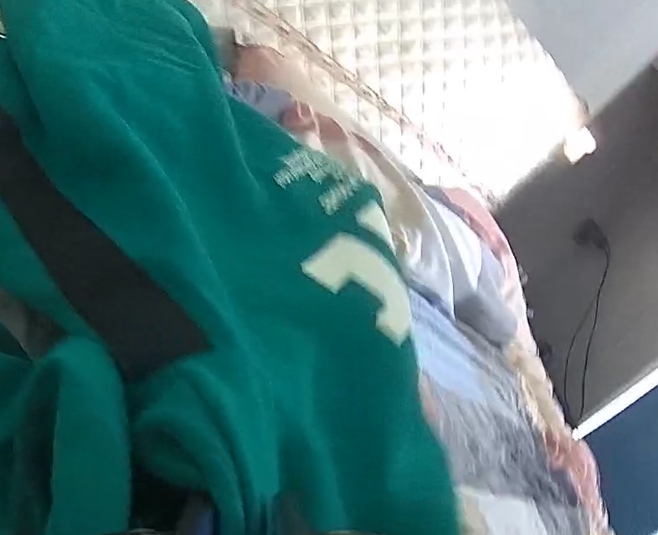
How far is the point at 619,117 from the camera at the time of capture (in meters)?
1.591

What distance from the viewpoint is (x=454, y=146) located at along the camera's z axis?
1460mm

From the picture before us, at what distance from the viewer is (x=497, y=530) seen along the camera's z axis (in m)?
0.670

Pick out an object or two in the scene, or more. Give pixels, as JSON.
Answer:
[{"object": "sweatshirt", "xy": [166, 237]}]

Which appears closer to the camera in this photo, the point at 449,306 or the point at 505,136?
the point at 449,306

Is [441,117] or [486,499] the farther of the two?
[441,117]

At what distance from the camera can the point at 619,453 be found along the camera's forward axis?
4.945 ft

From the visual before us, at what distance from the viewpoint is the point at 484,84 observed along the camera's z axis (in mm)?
1383

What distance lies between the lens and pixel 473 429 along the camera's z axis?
0.840 meters

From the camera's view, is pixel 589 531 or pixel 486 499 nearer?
pixel 486 499

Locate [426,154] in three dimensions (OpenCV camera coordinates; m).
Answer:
(0.228, -0.265, 1.441)

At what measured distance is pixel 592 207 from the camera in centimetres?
177.5

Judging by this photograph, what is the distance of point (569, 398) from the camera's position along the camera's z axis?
5.647ft

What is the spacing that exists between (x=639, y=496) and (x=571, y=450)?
0.573 m

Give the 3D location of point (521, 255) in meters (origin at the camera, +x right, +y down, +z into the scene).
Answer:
(0.573, -0.046, 1.814)

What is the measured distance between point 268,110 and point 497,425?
1.911ft

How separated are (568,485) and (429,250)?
0.446 m

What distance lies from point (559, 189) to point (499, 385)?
857 mm
